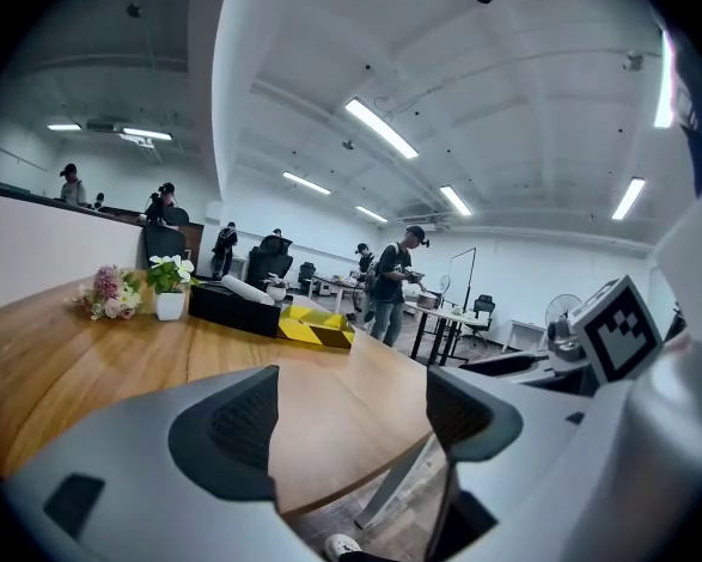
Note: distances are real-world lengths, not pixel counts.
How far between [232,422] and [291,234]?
5336 millimetres

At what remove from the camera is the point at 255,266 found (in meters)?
1.437

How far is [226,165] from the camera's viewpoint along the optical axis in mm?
2797

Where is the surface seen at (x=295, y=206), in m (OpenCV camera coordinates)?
(-1.584, -2.161, 4.883)

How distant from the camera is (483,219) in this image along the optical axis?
13.649 ft

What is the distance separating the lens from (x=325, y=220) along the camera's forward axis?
5.428m

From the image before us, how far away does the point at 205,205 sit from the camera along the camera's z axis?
350.7 centimetres

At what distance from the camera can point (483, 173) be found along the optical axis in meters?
3.020

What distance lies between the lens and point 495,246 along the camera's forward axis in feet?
13.007

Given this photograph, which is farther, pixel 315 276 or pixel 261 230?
pixel 261 230

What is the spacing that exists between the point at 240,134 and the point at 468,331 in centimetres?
686.1

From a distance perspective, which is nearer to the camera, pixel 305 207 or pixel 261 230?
pixel 261 230

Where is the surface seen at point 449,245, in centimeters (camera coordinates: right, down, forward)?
(287.8, -104.3, 488.5)

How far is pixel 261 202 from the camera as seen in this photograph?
4.343 m

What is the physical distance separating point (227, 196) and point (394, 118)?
4.146 metres

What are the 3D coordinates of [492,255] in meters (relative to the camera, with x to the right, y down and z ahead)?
(3.680, -0.680, 3.998)

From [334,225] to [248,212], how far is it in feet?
8.401

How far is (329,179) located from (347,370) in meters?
5.224

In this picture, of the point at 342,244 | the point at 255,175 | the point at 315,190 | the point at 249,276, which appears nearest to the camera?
the point at 249,276

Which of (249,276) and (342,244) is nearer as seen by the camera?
(249,276)

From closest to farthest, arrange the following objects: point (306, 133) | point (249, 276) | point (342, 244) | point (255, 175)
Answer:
point (249, 276) → point (306, 133) → point (255, 175) → point (342, 244)

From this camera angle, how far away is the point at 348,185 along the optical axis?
189.57 inches

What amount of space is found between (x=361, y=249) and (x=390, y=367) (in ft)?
9.802
